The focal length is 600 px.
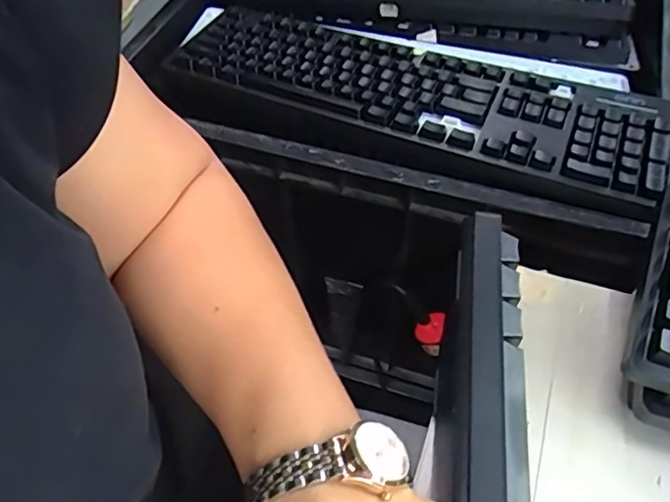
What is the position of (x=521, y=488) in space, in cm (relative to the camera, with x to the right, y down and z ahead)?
(7.2, 9.2, 23.4)

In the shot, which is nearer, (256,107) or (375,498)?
(375,498)

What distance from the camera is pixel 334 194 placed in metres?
0.550

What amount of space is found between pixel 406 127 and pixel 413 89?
61 mm

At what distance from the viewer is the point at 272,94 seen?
52.3 centimetres

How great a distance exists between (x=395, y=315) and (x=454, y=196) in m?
0.147

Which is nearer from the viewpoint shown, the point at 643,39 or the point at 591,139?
the point at 591,139

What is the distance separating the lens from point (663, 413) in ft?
1.136

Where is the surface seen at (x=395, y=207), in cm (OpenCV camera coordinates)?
(5.3, -3.8, 53.3)

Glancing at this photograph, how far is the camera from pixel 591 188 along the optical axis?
461 mm

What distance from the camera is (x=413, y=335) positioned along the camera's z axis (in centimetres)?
58.2

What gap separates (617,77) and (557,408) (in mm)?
364

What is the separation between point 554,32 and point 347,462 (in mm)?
555

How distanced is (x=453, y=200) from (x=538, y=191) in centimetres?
6.6

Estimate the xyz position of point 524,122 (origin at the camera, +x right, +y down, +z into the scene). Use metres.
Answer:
(0.158, -0.107, 0.506)

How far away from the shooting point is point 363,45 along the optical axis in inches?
23.05

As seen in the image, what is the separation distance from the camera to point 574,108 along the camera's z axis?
0.515 metres

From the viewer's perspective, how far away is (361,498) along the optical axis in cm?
20.8

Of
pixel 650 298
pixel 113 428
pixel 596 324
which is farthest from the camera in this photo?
pixel 596 324

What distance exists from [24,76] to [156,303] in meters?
0.115

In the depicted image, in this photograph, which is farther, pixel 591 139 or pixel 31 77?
pixel 591 139

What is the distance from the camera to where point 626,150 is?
479 mm

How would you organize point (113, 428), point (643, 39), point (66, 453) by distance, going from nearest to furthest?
point (66, 453) → point (113, 428) → point (643, 39)
